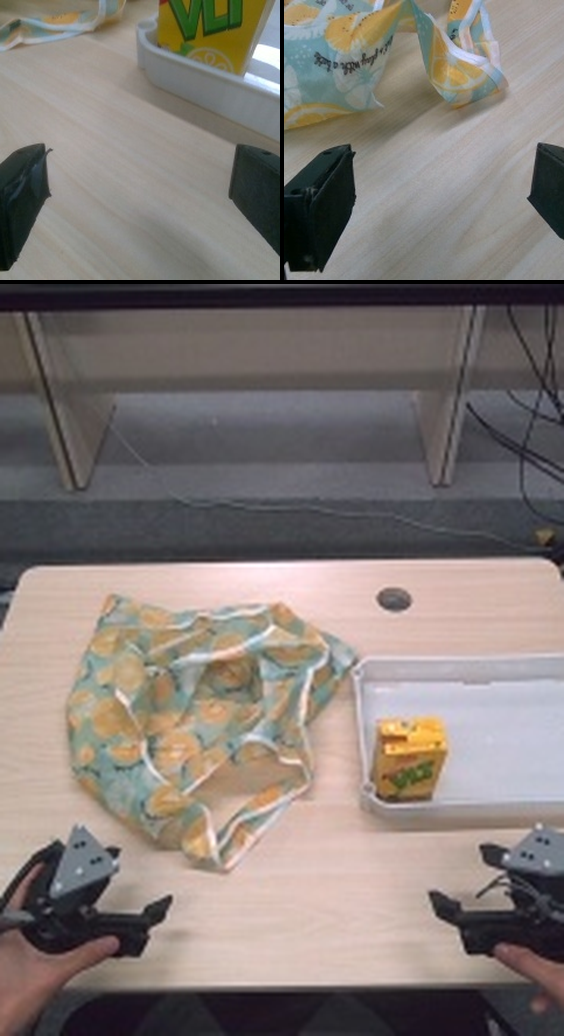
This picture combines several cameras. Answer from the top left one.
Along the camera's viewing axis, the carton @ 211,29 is 16.7 cm out.
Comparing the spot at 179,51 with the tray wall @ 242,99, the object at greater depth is the spot at 179,51.
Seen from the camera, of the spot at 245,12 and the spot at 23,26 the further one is the spot at 23,26.
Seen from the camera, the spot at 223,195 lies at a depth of 15.5 cm.
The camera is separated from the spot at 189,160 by 16.9 cm.
